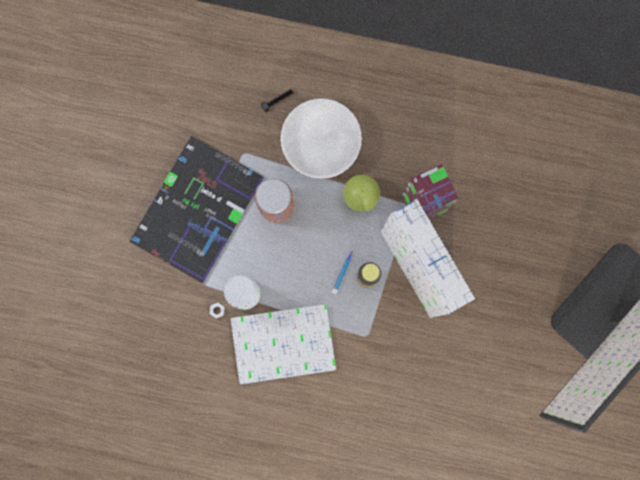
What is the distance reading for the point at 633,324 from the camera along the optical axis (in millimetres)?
1895

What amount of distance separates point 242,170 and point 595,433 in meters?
0.850

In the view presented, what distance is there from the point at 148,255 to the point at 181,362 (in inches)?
8.58

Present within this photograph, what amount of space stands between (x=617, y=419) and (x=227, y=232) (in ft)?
2.736

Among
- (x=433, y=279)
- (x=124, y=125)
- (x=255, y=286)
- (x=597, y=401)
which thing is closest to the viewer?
(x=597, y=401)

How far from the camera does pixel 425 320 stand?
84.41 inches

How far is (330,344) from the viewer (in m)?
2.126

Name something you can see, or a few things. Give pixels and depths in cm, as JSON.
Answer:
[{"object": "bottle", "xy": [369, 274], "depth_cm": 201.3}, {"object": "book", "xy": [283, 344], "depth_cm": 212.6}]

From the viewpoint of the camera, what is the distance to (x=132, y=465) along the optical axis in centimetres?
212.0

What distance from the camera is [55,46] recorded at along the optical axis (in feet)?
7.202

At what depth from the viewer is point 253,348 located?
2125 millimetres

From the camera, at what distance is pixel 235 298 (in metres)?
2.026

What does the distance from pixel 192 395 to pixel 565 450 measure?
0.725 metres

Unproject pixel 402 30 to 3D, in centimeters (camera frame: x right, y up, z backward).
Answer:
(21.2, 53.7, -283.4)

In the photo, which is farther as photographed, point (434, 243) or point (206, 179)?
point (206, 179)

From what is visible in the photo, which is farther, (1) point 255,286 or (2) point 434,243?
(1) point 255,286

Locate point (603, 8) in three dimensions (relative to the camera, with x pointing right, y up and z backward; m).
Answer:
(0.728, 0.594, -2.838)

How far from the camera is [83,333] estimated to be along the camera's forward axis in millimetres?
2144
